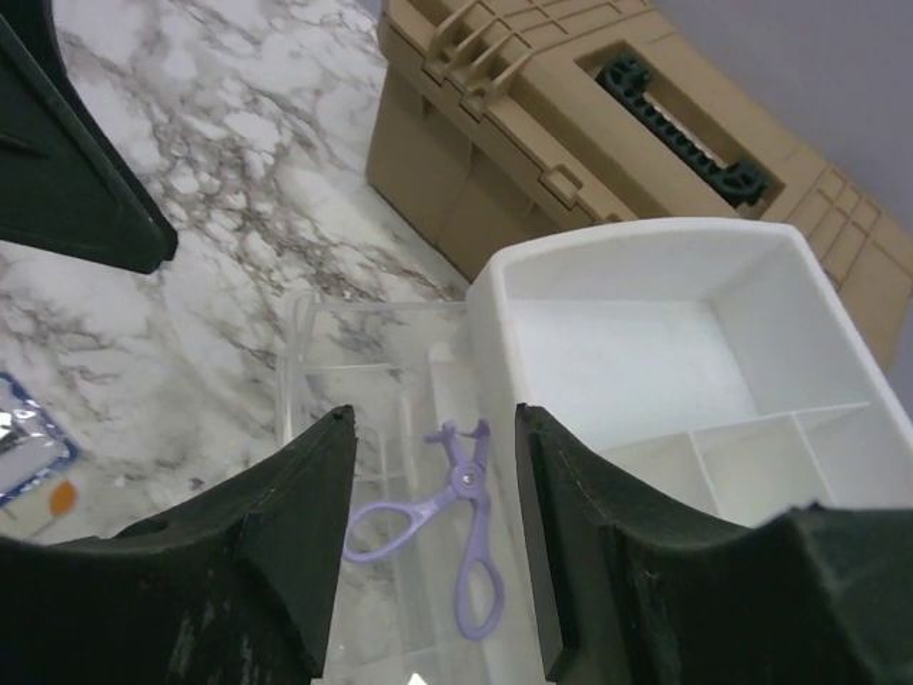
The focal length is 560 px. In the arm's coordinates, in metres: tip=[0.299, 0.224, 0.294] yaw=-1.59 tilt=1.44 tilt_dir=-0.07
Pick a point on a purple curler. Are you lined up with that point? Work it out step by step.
Purple curler: pixel (467, 471)
Where the gripper would land if it went straight down: (305, 585)
Error right in the image ~ 0.053 m
Error up in the image ~ 0.031 m
Image right, in the arm's axes = (cos(yaw), sin(yaw)) = (cos(-1.59), sin(-1.59)) = (-0.019, -1.000)
Image up, in the arm's axes = (-sin(yaw), cos(yaw)) = (1.000, -0.019)
Move = error right * image right + error up * image up = 0.053 * (-0.019, -1.000) + 0.031 * (1.000, -0.019) = (0.030, -0.054) m
New position = tip + move = (0.299, 0.224) + (0.030, -0.054) = (0.329, 0.170) m
Distance to move = sqrt(0.030**2 + (-0.054)**2) = 0.062 m
Lined up (within 0.02 m)? 0.062 >= 0.02, so no
